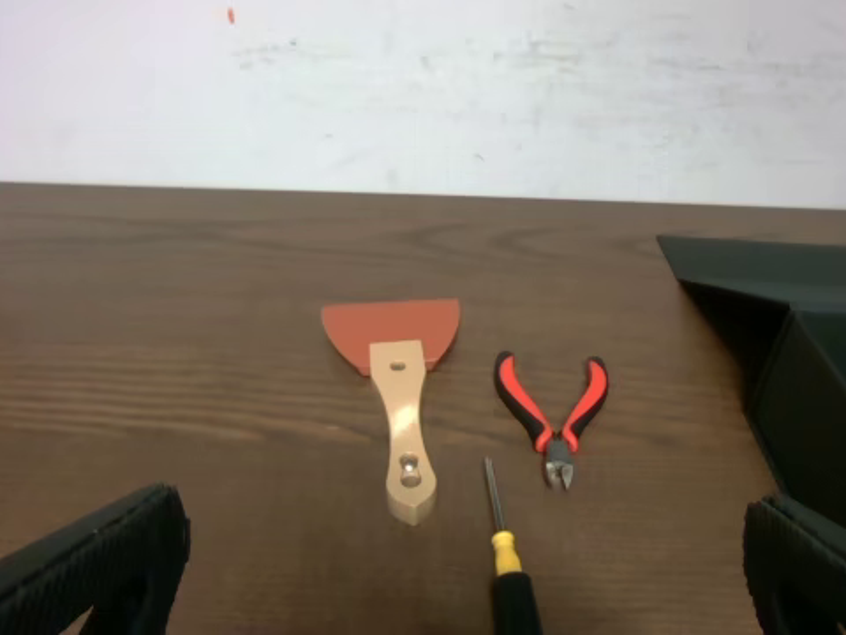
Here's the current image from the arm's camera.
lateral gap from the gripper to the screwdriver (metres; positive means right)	0.019
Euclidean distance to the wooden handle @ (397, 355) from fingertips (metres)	0.275
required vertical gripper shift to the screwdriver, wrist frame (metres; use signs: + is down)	0.139
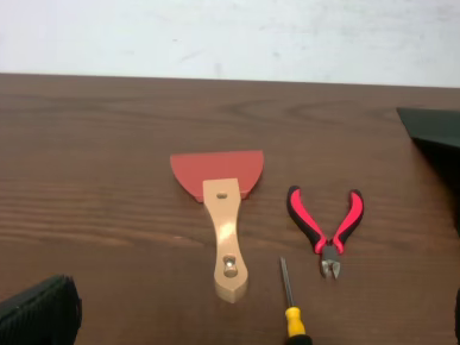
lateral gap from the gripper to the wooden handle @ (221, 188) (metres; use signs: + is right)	-0.046
